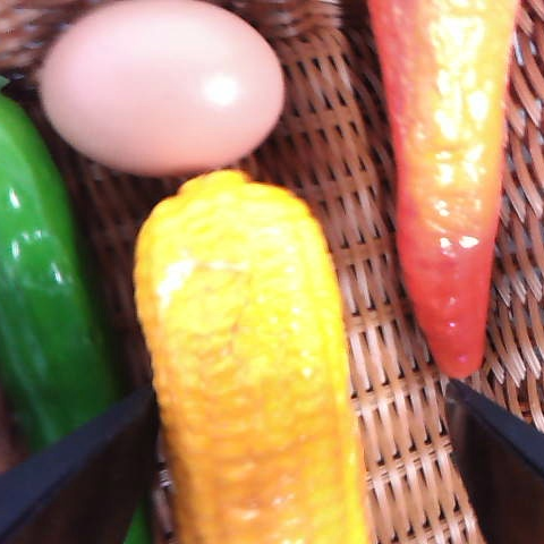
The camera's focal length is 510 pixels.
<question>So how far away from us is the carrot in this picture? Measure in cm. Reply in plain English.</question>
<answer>The carrot is at a depth of 12.9 cm.</answer>
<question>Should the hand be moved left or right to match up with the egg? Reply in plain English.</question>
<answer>Relative to my fingers, the egg is on my left.</answer>
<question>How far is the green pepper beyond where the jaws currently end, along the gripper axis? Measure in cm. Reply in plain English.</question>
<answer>Measured along the approach axis, the fingertips are short of the green pepper by 1.2 cm.</answer>
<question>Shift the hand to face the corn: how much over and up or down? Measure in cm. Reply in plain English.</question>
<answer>Along its own axes, the gripper should go toward the corn by 1.3 cm left and 1.3 cm up.</answer>
